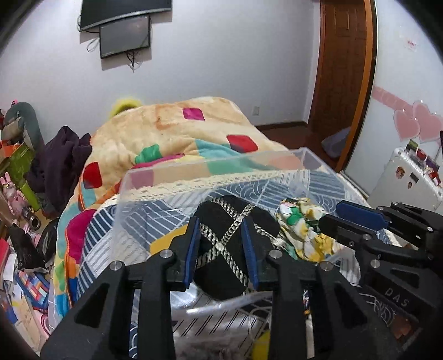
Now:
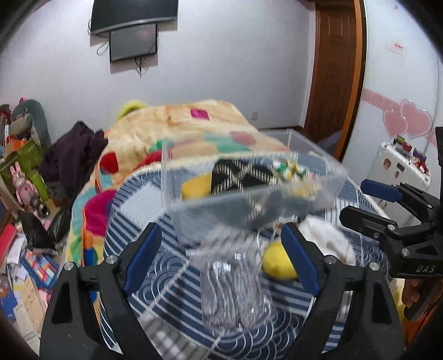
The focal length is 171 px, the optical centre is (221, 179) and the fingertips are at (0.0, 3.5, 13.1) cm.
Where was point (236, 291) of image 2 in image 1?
out of view
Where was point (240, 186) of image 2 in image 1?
[229, 259]
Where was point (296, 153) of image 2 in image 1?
[308, 170]
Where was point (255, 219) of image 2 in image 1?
[247, 297]
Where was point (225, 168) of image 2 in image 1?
[209, 232]
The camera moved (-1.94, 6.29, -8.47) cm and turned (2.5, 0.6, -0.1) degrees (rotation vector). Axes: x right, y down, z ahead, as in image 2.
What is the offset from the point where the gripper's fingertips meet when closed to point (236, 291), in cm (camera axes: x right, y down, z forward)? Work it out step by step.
Match in image 1: out of view, so can't triangulate
Depth ≈ 13.3 cm
Right of the camera ≈ 1.4 cm
Down from the camera ≈ 10.4 cm
From the fingertips = (right, down, depth) - fingertips = (1.4, 10.4, 13.3) - (0.0, 3.5, 13.1) = (1.4, 6.9, 0.2) cm
Would the fingertips close on that exact spot? no
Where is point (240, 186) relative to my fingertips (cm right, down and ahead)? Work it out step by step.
Match in image 1: (229, 259)
Lens distortion: small
Without the rotation = (229, 259) rotated by (-2.5, -0.6, 0.1) degrees = (227, 268)
Shift in y = 268 - 186 = 82 px
Pixels from centre = 268 - 179 = 89 px
Depth = (focal length × move down - pixels from centre × move ahead) / shift = (171 × 6.29 - 89 × (-8.47)) / 82 = (1075.59 - (-753.83)) / 82 = 1829.42 / 82 = 22.3 cm
Right of the camera = (x - centre x) × depth / focal length = (240 - 221) × 22.3 / 171 = 2.5 cm
Down from the camera = (y - centre y) × depth / focal length = (186 - 179) × 22.3 / 171 = 0.9 cm
From the fingertips = (right, down, depth) - fingertips = (2.5, 0.9, 22.3) - (0.0, 3.5, 13.1) = (2.5, -2.6, 9.2) cm
Would the fingertips close on that exact spot? no
